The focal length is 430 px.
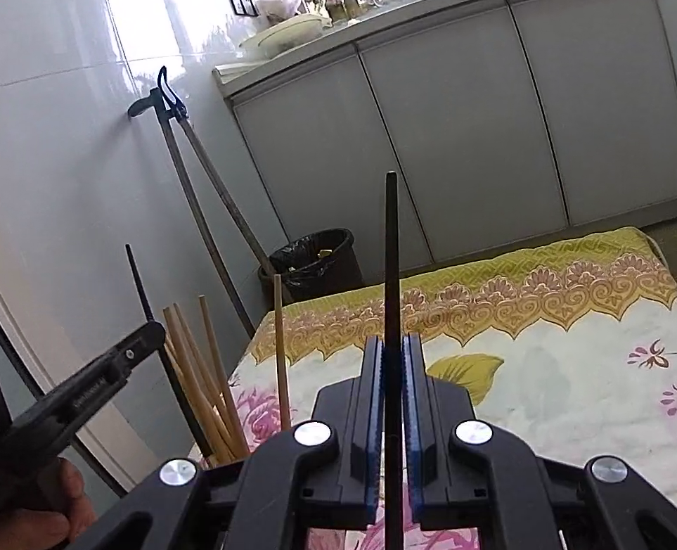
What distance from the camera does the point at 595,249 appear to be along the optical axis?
510 mm

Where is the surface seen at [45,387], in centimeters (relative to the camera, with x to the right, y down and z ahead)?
(-35.3, 13.9, 41.8)

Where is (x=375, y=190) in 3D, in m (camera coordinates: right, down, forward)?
(0.097, -0.228, 1.150)

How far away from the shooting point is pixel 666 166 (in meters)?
0.890

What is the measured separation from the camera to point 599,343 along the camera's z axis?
0.376 metres

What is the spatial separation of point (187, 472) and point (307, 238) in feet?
3.720

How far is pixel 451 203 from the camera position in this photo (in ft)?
3.652

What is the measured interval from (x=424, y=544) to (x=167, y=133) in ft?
2.515

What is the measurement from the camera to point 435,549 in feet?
0.899

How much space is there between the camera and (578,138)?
93.4 centimetres

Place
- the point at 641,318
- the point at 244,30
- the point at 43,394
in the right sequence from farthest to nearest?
the point at 244,30, the point at 43,394, the point at 641,318

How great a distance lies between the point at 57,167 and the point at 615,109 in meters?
1.226

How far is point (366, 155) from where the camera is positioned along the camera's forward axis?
3.638ft

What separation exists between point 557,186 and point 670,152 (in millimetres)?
350

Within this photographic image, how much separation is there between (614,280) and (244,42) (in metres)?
1.300

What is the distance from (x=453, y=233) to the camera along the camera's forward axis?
1.152 m

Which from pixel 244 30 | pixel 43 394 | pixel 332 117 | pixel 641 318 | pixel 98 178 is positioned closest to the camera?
pixel 641 318

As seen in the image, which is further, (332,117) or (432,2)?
(332,117)

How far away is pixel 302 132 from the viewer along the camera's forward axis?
1125 millimetres

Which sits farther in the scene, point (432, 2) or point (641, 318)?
point (432, 2)

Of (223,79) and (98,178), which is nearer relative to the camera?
(98,178)

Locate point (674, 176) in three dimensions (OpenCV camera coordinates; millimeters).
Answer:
(905, -257, 894)

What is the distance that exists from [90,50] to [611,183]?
128.4cm
